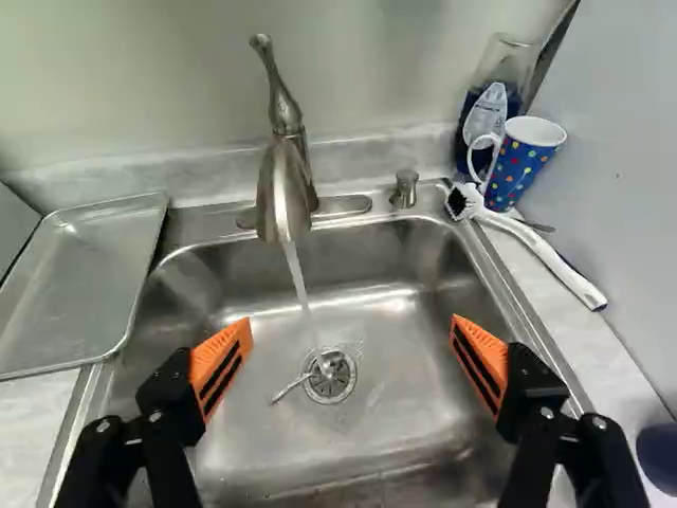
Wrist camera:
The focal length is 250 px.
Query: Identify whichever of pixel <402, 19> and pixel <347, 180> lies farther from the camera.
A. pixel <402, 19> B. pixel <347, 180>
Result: B
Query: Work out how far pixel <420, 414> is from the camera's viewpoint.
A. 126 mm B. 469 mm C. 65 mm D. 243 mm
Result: B
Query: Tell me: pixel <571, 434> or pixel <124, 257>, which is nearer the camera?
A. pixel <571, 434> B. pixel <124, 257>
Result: A
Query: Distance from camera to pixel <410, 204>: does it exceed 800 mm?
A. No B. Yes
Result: A
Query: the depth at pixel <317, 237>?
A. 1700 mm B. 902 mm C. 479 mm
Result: C
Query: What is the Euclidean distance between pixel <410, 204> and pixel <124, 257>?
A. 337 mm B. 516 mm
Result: B
